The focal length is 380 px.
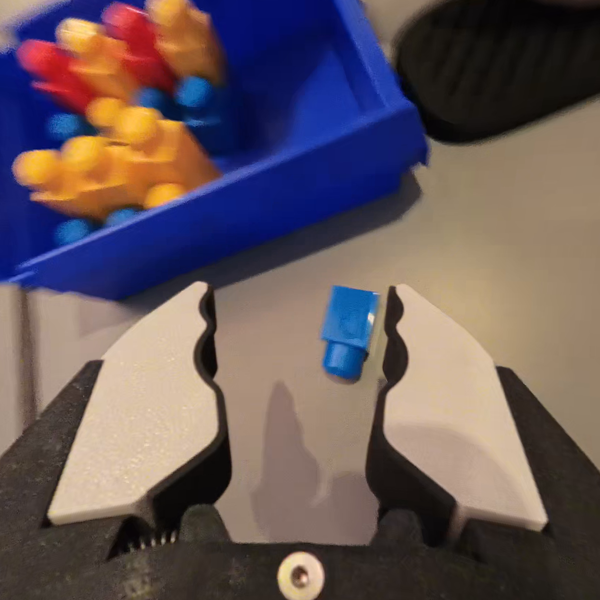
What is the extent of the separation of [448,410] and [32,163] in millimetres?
299

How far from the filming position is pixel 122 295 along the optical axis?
32.8cm

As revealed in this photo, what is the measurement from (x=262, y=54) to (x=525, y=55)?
0.726ft

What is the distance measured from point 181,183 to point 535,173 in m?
0.253

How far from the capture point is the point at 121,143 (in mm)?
332

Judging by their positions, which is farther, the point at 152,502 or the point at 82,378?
the point at 82,378

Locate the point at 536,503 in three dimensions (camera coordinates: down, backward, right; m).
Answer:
(0.034, -0.061, 0.039)

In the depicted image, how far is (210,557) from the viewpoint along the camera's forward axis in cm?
5.0

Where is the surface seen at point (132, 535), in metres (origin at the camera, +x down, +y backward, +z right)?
(0.038, -0.061, -0.027)

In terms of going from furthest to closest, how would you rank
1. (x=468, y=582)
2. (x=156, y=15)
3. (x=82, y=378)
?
(x=156, y=15) > (x=82, y=378) > (x=468, y=582)

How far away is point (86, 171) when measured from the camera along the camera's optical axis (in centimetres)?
25.3

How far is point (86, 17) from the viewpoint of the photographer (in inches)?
12.09

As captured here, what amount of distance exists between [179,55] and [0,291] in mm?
281

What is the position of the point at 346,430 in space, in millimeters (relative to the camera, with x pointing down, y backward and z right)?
(91, -260, 33)

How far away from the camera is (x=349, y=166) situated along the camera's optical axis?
9.23 inches

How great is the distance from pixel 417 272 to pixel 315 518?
183mm

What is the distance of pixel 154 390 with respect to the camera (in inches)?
3.23

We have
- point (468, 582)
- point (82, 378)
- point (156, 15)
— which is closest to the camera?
point (468, 582)

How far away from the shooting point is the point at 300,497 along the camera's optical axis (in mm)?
256

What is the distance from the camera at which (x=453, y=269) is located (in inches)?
10.61

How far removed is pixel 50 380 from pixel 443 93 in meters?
0.396

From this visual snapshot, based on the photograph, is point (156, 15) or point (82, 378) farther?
point (156, 15)

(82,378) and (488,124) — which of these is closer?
(82,378)
